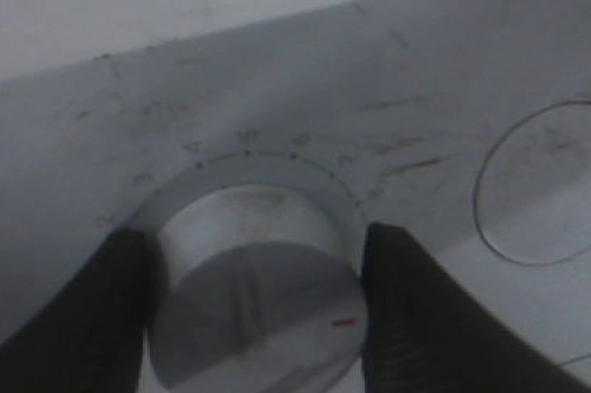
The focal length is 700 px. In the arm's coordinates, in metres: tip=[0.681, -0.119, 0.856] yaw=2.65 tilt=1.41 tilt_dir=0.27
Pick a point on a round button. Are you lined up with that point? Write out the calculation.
Round button: at (556, 185)
Where the gripper would land if lowered vertically: (251, 281)
Gap right in the picture ≈ -0.006 m (measured in the arm's xy plane; from this camera angle, the point appears right of the landing spot)
Gap up in the picture ≈ -0.006 m (measured in the arm's xy plane; from this camera angle, the point appears above the landing spot)
Picture right, in the arm's axes = (cos(yaw), sin(yaw)) = (cos(2.65), sin(2.65)) = (-0.882, 0.472)
Picture up, in the arm's axes = (-sin(yaw), cos(yaw)) = (-0.472, -0.882)
Move = gap right · picture right + gap up · picture up = -0.006 · (-0.882, 0.472) + (-0.006) · (-0.472, -0.882) = (0.008, 0.002) m
Goal = tip + move = (0.681, -0.119) + (0.008, 0.002) = (0.689, -0.117) m
Distance to move = √(0.008² + 0.002²) = 0.008 m
Lined up (within 0.02 m)? 0.008 < 0.02, so yes
